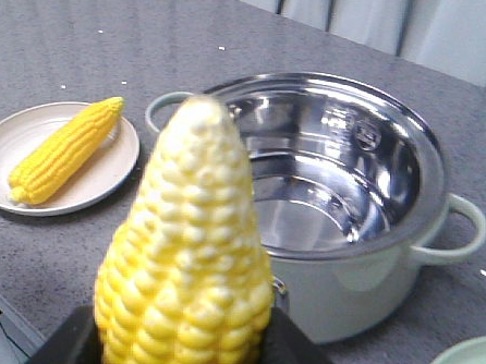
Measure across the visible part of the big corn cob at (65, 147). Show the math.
Physical size ~ 4.7 cm
Edge pixels: (53, 133), (82, 165)
Size in the image = sqrt((82 - 53)**2 + (165 - 133)**2) = 43 px
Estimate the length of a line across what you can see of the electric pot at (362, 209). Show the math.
Physical size ~ 22.9 cm
Edge pixels: (316, 73), (396, 306)
Size in the image = sqrt((396 - 316)**2 + (306 - 73)**2) = 246 px
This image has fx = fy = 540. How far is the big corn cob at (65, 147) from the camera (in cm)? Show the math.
Depth = focal length * physical size / size in the image = 540 * 4.7 / 43 = 59.0 cm
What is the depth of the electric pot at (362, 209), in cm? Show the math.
Depth = focal length * physical size / size in the image = 540 * 22.9 / 246 = 50.3 cm
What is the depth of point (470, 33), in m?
0.706
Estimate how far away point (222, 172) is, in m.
0.093
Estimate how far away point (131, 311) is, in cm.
9.9
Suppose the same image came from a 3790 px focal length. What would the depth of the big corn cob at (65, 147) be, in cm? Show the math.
Depth = focal length * physical size / size in the image = 3790 * 4.7 / 43 = 414.3 cm
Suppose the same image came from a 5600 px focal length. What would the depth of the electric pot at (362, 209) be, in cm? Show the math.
Depth = focal length * physical size / size in the image = 5600 * 22.9 / 246 = 521.3 cm
